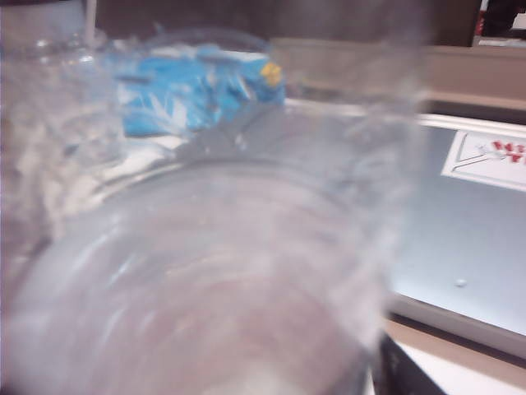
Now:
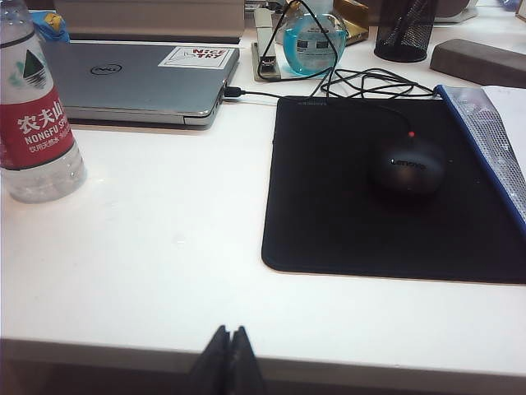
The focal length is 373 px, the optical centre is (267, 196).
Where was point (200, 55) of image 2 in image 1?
[513, 157]
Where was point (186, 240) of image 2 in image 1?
out of view
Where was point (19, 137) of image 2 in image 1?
out of view
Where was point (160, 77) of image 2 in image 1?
[458, 209]
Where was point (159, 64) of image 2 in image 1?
[444, 171]
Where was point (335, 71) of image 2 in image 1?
out of view
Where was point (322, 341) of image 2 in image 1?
out of view
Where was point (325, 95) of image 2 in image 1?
out of view
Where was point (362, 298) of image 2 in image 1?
out of view
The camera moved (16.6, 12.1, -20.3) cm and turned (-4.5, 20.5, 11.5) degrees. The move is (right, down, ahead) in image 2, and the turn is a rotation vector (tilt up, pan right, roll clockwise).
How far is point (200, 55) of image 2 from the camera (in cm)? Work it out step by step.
Match in image 1: (513, 157)
Lens distortion: small
With the camera's turn undone = (513, 157) rotated by (4.5, -20.5, -11.5) degrees = (342, 105)
Parallax in x = 342 − 200 = 142 px
Pixels from centre = 342 − 267 = 75 px
Depth = (focal length × move right − pixels from centre × move ahead) / parallax = (373 × 16.6 − 75 × (-20.3)) / 142 = (6191.8 − (-1522.5)) / 142 = 7714.3 / 142 = 54.3 cm
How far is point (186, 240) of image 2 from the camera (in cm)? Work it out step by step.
Match in image 1: out of view, so can't triangulate
Depth ≈ 28.0 cm
